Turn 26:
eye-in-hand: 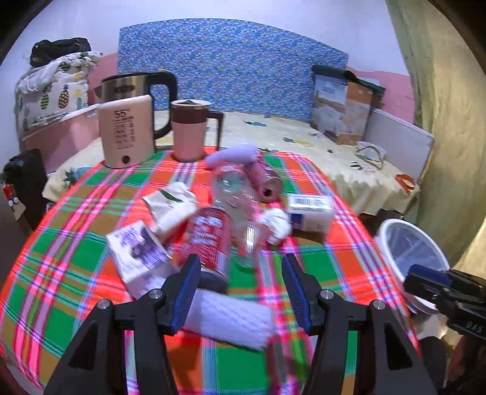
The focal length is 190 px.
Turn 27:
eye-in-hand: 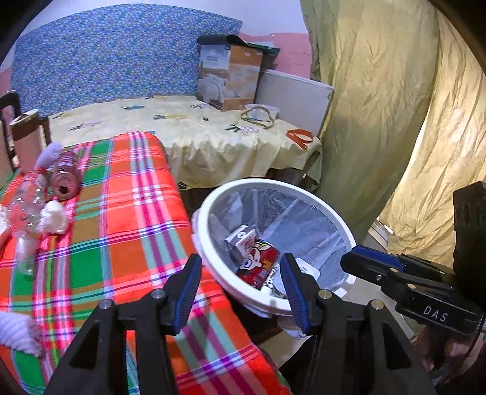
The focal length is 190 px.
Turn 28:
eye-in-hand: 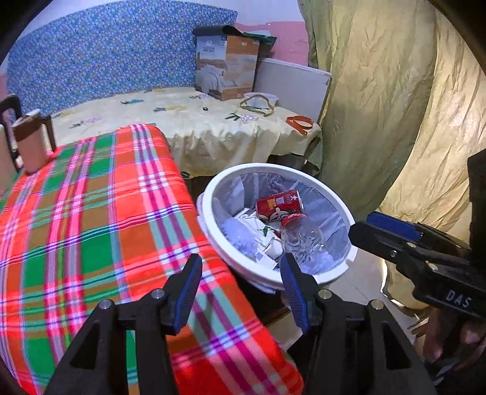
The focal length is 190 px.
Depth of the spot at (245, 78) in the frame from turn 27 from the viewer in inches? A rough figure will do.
Roughly 42 in

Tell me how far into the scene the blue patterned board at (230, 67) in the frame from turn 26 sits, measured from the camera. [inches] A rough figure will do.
Roughly 44 in

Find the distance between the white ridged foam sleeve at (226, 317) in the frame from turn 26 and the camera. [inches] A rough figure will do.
Roughly 5 in

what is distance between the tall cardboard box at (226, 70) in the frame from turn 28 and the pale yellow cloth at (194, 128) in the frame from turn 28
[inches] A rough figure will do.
Roughly 28 in

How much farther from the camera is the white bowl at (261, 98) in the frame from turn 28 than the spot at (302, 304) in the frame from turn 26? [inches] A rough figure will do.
38 in

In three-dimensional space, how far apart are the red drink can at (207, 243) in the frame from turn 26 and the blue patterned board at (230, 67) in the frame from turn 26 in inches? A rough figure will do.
Roughly 57 in

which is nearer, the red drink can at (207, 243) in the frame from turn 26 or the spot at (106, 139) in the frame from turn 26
The red drink can at (207, 243) in the frame from turn 26

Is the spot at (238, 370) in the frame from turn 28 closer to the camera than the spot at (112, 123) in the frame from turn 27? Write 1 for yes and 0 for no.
1

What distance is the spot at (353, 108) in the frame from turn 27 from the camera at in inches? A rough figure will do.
Roughly 29 in

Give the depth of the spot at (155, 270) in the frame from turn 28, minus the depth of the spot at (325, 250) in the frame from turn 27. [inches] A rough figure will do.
-5 in

